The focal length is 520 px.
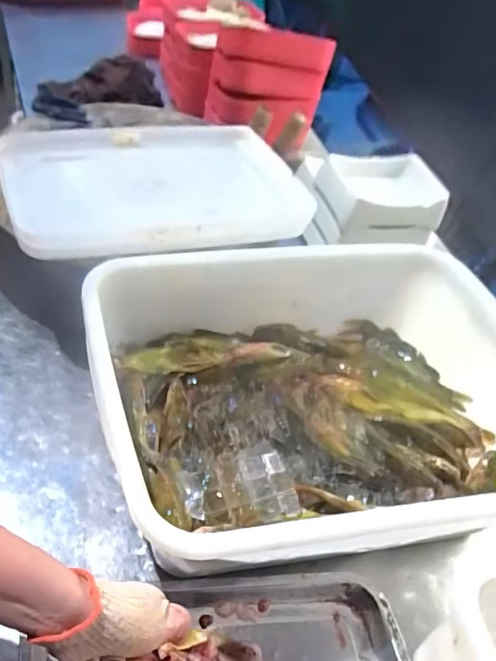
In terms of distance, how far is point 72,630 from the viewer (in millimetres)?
279

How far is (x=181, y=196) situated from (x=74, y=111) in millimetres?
250

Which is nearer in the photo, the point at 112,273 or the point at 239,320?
the point at 112,273

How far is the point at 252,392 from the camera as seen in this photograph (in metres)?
0.63

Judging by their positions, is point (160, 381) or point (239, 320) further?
point (239, 320)

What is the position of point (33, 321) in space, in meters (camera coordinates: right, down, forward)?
(-0.288, -0.009, 0.687)

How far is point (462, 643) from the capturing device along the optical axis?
1.241 feet

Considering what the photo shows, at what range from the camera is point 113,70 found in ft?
3.69

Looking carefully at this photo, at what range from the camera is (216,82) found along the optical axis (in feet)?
3.65

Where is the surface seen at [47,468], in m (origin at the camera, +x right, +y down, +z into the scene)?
(-0.218, 0.145, 0.523)

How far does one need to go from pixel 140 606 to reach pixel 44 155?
64.5 cm

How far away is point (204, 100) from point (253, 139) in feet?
0.98

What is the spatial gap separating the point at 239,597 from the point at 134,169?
570 mm

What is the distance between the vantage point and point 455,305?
72.6cm

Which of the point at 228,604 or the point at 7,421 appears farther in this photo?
the point at 7,421

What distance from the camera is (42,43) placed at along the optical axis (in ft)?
4.11

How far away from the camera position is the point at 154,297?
0.60 meters

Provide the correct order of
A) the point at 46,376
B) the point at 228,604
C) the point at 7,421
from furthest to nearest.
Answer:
the point at 46,376 → the point at 7,421 → the point at 228,604

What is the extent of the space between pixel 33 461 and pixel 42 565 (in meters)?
0.25

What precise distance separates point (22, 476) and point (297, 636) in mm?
325

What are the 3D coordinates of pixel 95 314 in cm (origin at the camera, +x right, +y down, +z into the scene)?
(-14.7, -1.1, 50.0)

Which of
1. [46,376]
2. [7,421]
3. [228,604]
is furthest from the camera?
[46,376]

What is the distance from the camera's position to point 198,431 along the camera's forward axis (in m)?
0.57
